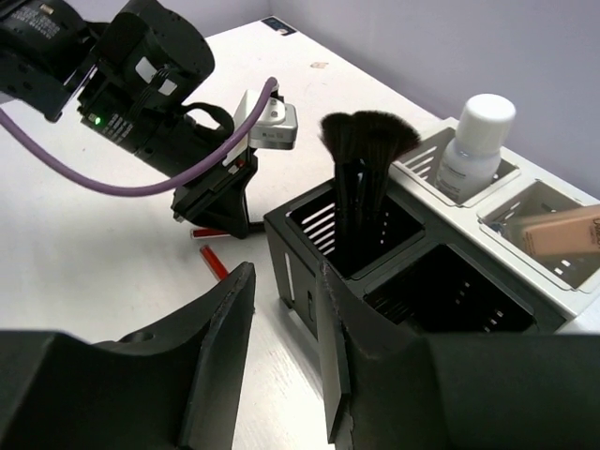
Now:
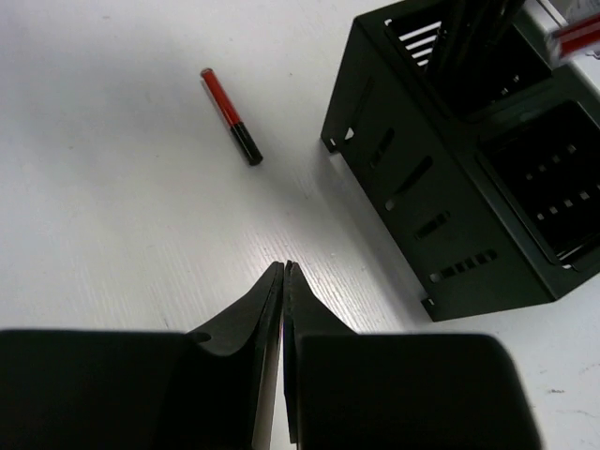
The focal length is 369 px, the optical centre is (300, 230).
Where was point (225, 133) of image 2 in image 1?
hidden
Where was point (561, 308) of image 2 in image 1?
hidden
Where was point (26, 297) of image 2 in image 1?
out of view
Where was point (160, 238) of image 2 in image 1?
hidden
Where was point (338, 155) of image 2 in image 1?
[294, 311]
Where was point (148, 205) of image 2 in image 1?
hidden
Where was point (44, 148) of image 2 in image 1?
hidden
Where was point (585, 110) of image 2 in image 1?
[455, 250]
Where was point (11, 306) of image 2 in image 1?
out of view
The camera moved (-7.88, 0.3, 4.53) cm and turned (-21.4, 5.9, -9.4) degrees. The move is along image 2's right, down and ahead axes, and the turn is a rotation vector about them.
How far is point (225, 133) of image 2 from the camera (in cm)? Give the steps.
In image 1: hidden, so can't triangulate
Depth by eye ~ 32.5 cm
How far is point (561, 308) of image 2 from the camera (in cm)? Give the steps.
In image 1: hidden, so can't triangulate
Depth by eye ~ 30.5 cm
